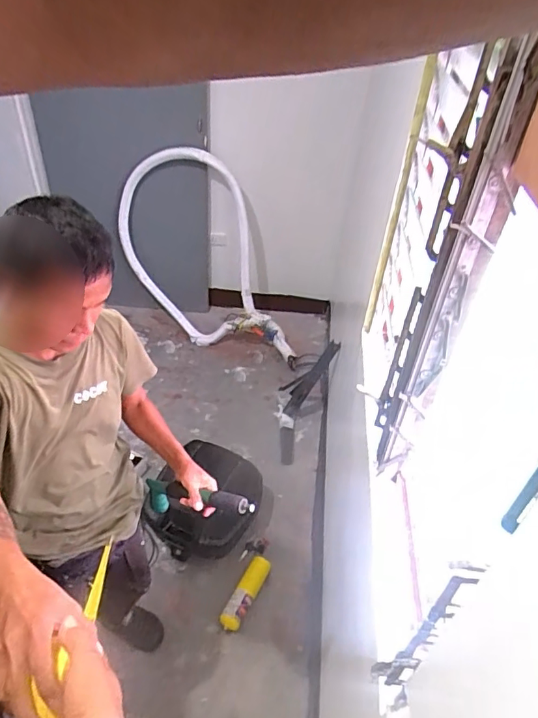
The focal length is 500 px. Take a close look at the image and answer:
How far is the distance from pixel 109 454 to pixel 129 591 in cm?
62.8

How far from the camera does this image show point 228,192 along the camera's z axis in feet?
8.363

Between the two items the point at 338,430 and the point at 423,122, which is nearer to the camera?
the point at 423,122

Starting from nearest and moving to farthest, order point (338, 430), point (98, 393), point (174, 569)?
point (98, 393)
point (174, 569)
point (338, 430)

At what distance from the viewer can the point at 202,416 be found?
96.89 inches

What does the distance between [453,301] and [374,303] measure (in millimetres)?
645

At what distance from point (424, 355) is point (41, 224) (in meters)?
0.660

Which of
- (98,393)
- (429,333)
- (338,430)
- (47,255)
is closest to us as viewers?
(47,255)

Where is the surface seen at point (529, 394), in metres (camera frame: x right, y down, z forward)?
(0.488, 0.067, 0.934)

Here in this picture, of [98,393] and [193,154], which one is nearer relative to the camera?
[98,393]

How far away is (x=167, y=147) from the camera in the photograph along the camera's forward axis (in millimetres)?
2359

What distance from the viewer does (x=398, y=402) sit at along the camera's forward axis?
96.7 cm

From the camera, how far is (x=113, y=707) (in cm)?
43.1

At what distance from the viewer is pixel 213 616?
1868 millimetres

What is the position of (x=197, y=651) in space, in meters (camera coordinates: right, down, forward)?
(-0.242, 0.984, 1.676)

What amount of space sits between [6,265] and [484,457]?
0.941m

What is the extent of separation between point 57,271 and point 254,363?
6.978ft

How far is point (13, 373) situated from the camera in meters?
0.853

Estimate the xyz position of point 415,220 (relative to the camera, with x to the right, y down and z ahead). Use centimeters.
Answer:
(37.3, -35.3, 127.1)

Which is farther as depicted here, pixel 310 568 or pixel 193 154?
pixel 193 154

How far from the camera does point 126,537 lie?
110.3 centimetres

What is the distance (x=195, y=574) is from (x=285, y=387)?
1.011 m

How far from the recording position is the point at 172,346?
2880 mm
